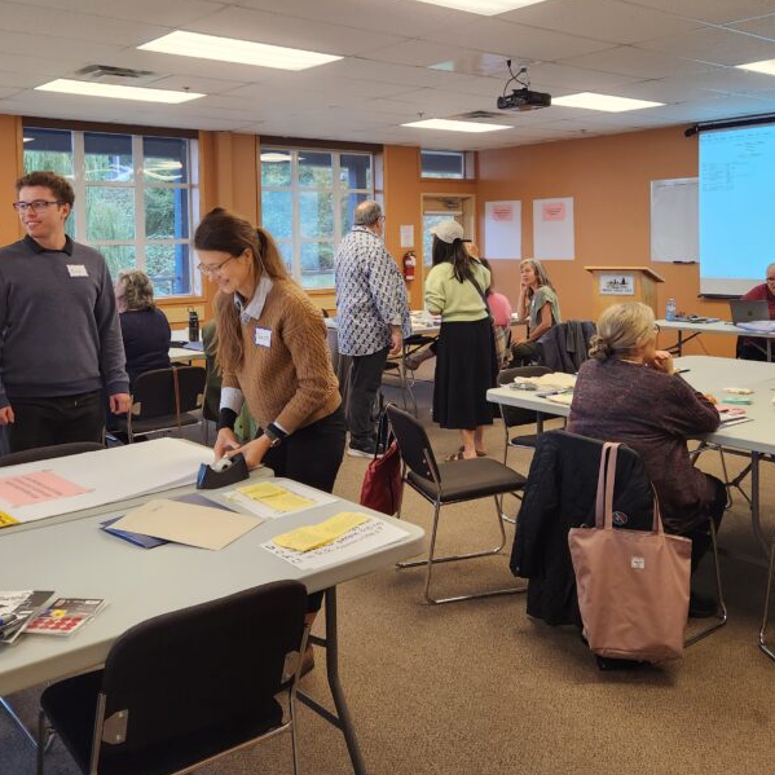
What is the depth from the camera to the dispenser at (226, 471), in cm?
276.8
